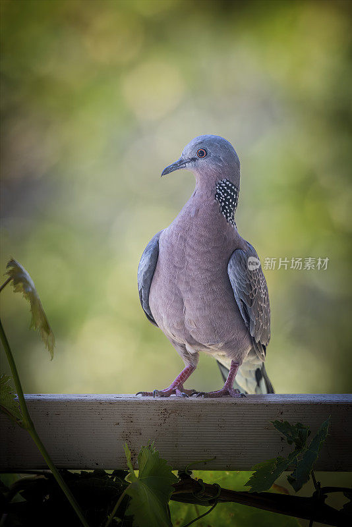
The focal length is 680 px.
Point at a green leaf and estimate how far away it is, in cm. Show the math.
Position in the image: (33, 300)
Endpoints: (12, 258), (52, 358)
Size in pixels = sqrt((52 - 12)**2 + (358 - 258)**2) = 108 px
Physical size ~ 7.7 cm
Distance = focal length * physical size / size in pixels = 680 * 7.7 / 108 = 48.5 cm
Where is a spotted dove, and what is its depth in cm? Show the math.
Position in the image: (209, 279)
Endpoints: (197, 137), (219, 396)
Size in pixels = sqrt((219 - 197)**2 + (396 - 137)**2) = 260 px
Physical size ~ 24.9 cm
Distance = focal length * physical size / size in pixels = 680 * 24.9 / 260 = 65.1 cm
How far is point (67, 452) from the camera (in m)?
0.57
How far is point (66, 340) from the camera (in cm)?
95.7
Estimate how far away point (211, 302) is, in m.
0.64
